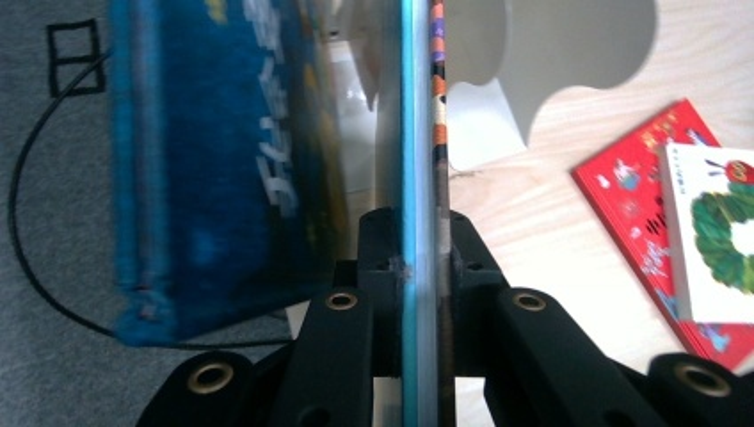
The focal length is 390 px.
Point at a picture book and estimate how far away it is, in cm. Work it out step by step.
Pixel: (708, 173)
Endpoints: (706, 146), (706, 321)
Size in the image = 321 - 146 = 175 px
Real size ≈ 18.2 cm
Depth = focal length · real size / size in the image = 390 · 18.2 / 175 = 40.6 cm
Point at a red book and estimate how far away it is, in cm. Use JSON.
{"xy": [616, 177], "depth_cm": 39.3}
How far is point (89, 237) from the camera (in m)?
0.91
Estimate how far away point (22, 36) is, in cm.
98.1
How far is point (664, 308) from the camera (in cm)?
37.8
